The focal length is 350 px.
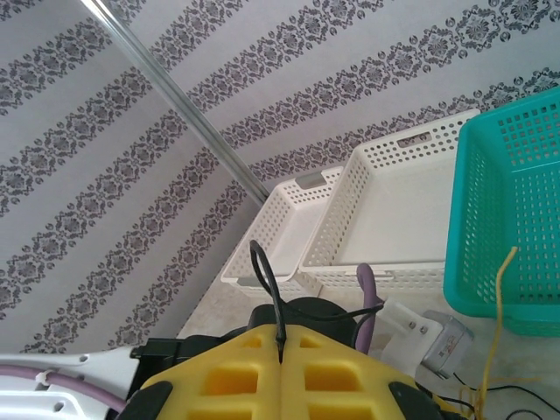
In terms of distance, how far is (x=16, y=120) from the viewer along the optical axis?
693 millimetres

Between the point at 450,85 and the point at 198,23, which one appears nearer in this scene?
the point at 450,85

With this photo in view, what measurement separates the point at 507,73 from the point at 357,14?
260 millimetres

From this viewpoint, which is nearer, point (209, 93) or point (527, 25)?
point (527, 25)

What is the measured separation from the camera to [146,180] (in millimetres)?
869

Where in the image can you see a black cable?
(275, 291)

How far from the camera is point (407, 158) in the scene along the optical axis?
27.81 inches

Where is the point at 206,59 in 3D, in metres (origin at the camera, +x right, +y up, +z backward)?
(-0.173, 0.362, -0.807)

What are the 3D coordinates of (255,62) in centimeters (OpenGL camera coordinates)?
(-5.3, 33.1, -75.1)

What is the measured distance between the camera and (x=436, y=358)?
0.253m

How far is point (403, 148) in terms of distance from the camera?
0.696 m

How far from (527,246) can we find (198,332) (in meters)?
0.645

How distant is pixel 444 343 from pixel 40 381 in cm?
28.8

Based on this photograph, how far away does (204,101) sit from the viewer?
3.018 feet

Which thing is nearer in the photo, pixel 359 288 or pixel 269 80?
pixel 359 288

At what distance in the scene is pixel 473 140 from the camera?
20.40 inches

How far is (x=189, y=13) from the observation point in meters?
0.734

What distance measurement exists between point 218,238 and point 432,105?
64.7cm
